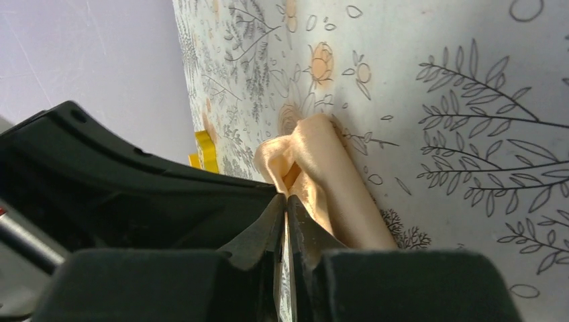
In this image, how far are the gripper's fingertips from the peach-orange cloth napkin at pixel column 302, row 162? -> Roughly 0.024 meters.
